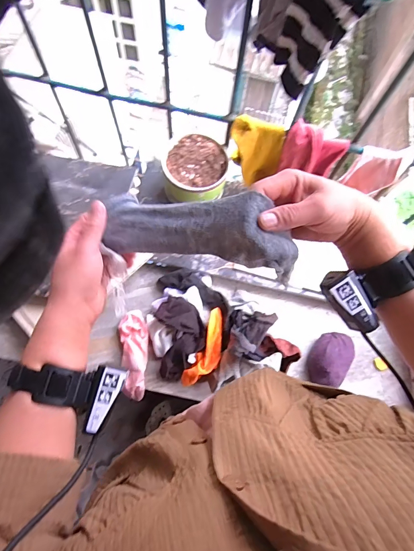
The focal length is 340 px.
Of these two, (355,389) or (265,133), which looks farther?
(355,389)

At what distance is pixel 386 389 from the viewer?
66.0 cm

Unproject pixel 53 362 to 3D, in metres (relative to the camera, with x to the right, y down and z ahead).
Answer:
(-0.147, 0.083, 0.326)

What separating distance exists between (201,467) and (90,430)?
133mm

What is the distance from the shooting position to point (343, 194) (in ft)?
1.047

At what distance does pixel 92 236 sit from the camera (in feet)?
1.203

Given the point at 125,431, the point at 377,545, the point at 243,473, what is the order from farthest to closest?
the point at 125,431 → the point at 243,473 → the point at 377,545

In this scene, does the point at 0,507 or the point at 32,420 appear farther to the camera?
the point at 32,420

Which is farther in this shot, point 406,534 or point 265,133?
point 265,133

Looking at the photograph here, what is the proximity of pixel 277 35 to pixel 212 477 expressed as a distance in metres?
0.477

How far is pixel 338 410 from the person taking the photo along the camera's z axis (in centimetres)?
30.7

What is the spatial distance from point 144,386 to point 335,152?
543mm

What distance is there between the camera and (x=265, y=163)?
642 mm

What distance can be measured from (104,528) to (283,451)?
0.459ft

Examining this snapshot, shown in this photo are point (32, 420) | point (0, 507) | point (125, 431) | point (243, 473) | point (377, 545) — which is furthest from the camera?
point (125, 431)

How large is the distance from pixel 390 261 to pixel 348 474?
0.205 m

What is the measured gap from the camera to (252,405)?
1.069ft

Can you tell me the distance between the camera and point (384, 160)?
1.920 feet

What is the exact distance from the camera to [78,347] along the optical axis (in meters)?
0.345

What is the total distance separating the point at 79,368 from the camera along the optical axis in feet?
1.138

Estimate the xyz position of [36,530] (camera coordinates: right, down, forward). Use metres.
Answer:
(-0.140, 0.209, 0.280)

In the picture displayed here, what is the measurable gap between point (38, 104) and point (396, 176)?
0.979 metres

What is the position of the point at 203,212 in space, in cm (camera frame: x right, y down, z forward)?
(-0.4, -6.0, 32.4)
